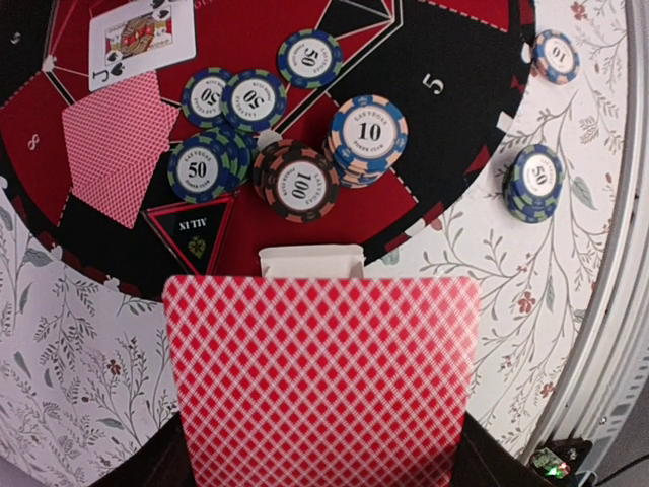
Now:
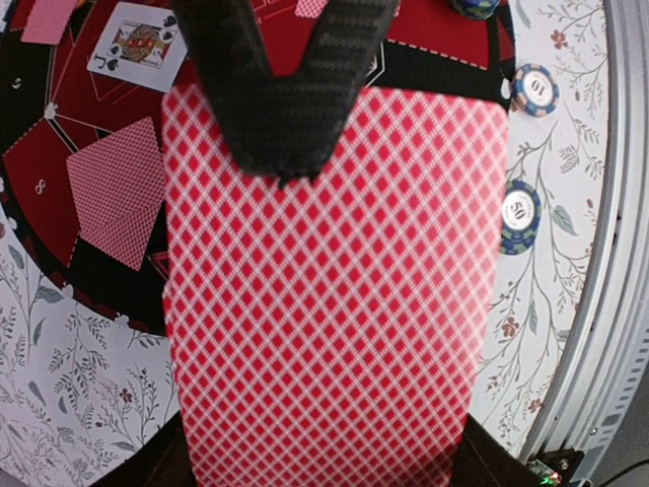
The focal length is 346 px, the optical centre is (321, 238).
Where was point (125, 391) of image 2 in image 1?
[113, 362]
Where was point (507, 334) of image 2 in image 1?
[523, 310]
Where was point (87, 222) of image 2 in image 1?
[80, 177]
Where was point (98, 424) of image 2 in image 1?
[85, 399]
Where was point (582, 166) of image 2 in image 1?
[601, 139]
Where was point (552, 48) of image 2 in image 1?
[572, 18]
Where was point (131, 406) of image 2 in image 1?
[119, 379]
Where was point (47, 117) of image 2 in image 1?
[44, 70]
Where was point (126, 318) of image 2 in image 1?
[116, 281]
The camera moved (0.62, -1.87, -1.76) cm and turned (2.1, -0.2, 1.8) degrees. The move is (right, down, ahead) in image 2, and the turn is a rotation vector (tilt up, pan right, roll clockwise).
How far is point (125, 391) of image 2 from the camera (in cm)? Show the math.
In image 1: (113, 362)
Lens distortion: too large to triangulate
Estimated depth ≈ 25.0 cm
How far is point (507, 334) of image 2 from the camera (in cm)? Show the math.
In image 1: (523, 310)
Lens distortion: too large to triangulate
Estimated depth ≈ 23.6 cm
